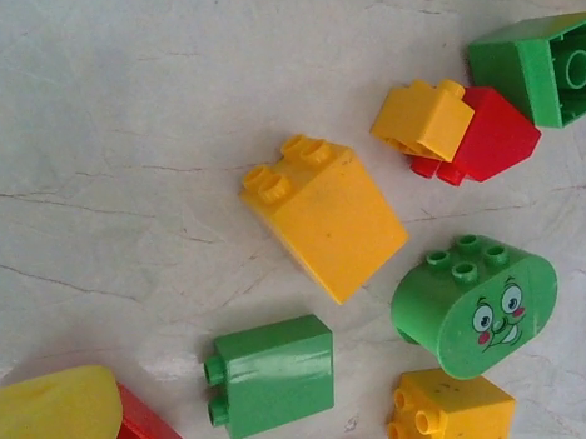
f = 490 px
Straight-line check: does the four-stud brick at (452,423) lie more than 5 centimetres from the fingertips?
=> yes
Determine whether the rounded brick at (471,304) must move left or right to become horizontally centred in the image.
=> left
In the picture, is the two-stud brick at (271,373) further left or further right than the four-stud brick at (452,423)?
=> left
